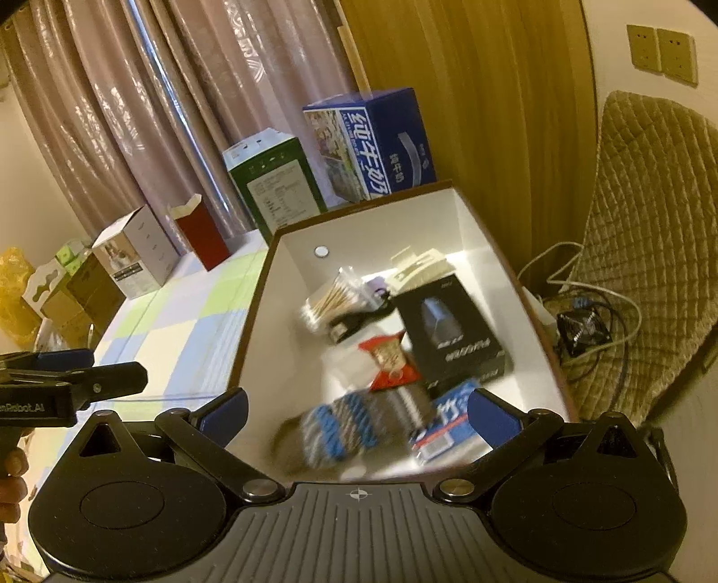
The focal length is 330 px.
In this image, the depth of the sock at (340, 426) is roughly 11.0 inches.
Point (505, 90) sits 20.3 inches from the camera.
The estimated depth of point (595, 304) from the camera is 25.4 inches.
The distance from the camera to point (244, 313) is 21.0 inches.
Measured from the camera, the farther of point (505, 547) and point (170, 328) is point (170, 328).
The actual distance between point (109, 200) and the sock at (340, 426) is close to 78.4 inches.
